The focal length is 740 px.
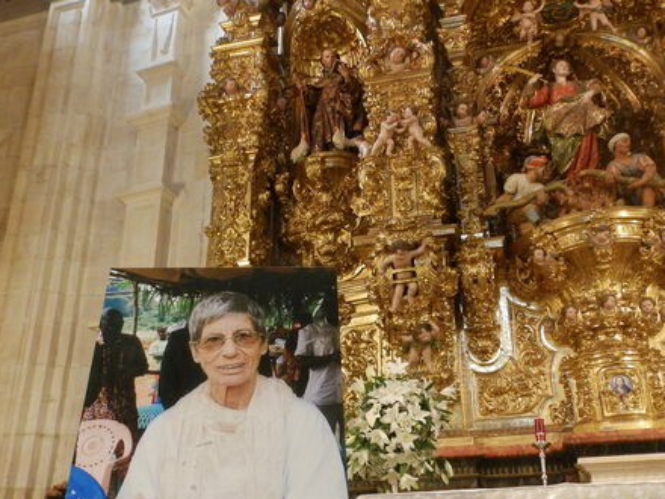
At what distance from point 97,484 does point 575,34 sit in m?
7.03

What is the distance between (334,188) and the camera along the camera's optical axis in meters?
8.03

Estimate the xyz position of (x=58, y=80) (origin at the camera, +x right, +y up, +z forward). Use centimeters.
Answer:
(-370, 228, 1014)

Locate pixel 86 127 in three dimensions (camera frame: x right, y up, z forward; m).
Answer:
(-3.21, 1.60, 9.82)

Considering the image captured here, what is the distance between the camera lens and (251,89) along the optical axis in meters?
8.19

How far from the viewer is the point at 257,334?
10.3ft

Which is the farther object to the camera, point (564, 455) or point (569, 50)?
point (569, 50)

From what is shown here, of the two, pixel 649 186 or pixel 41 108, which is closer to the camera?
pixel 649 186

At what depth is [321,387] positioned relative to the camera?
3059 millimetres

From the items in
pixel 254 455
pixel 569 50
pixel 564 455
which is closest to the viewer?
pixel 254 455

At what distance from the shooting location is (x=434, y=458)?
485 centimetres

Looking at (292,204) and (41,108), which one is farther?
(41,108)

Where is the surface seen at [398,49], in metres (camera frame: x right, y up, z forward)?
(0.68, 2.07, 7.57)

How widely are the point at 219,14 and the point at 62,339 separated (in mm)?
4833

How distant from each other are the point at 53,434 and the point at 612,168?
648 centimetres

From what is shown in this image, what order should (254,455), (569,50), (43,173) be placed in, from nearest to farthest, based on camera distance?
(254,455), (569,50), (43,173)

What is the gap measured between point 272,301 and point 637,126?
594 cm

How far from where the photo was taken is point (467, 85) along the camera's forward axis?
25.9 feet

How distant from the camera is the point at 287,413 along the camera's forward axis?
3.00 meters

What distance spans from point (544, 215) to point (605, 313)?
1119 mm

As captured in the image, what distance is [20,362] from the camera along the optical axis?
27.6 ft

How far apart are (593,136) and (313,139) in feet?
9.66

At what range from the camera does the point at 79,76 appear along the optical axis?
33.0 ft
